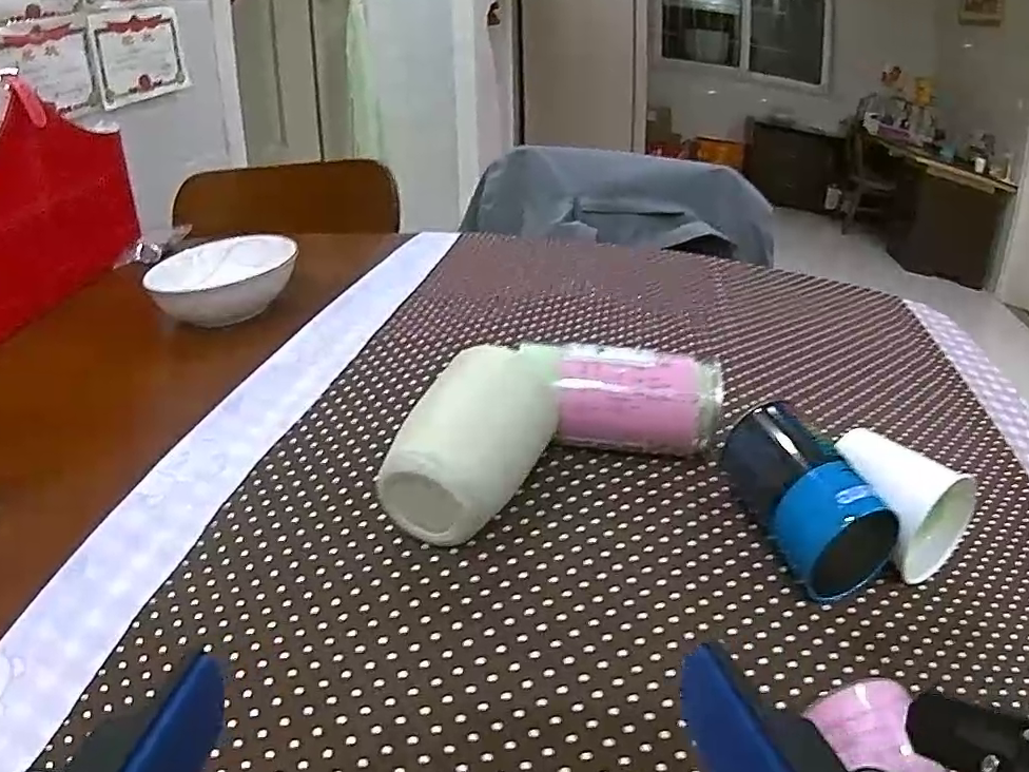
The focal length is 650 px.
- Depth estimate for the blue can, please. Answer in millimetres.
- 281 mm
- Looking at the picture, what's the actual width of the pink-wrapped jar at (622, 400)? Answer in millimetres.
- 64 mm
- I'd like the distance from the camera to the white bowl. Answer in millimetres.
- 582 mm
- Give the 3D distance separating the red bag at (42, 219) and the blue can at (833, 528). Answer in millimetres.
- 917 mm
